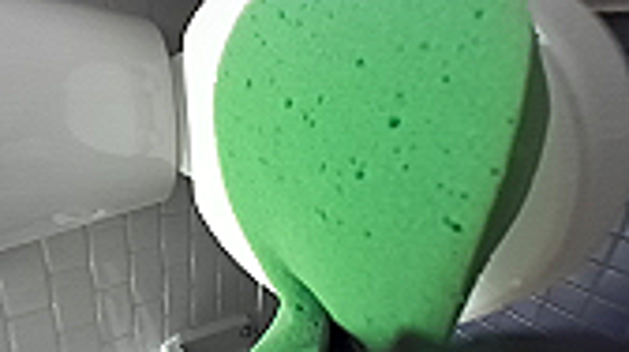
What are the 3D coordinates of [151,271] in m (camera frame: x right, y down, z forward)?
(-0.396, 0.238, 0.838)

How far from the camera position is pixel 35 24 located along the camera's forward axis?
0.449 metres

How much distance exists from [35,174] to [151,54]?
25.0 cm

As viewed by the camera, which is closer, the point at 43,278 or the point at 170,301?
the point at 43,278

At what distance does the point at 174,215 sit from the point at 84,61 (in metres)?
0.438

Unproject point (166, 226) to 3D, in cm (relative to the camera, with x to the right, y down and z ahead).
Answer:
(-35.1, 12.0, 82.5)

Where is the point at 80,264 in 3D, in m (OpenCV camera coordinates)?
(-0.503, 0.190, 0.726)

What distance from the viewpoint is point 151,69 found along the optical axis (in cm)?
53.5

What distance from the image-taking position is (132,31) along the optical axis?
534 mm

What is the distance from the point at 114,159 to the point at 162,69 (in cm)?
16.8

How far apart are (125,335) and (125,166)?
0.549 m

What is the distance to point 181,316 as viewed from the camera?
0.940 metres

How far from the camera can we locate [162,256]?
84.5 centimetres

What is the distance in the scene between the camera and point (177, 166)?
0.594 meters

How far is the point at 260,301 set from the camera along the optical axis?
1.139 meters

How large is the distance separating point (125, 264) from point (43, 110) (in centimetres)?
45.7

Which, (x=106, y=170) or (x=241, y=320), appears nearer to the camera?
(x=106, y=170)

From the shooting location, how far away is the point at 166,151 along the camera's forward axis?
57.1cm

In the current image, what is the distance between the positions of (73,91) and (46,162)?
0.361ft

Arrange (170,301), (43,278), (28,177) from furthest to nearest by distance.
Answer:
1. (170,301)
2. (43,278)
3. (28,177)

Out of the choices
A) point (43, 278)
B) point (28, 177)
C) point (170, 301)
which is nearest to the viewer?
point (28, 177)

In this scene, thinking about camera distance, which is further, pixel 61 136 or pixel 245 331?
pixel 245 331

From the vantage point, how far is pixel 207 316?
100.4 centimetres
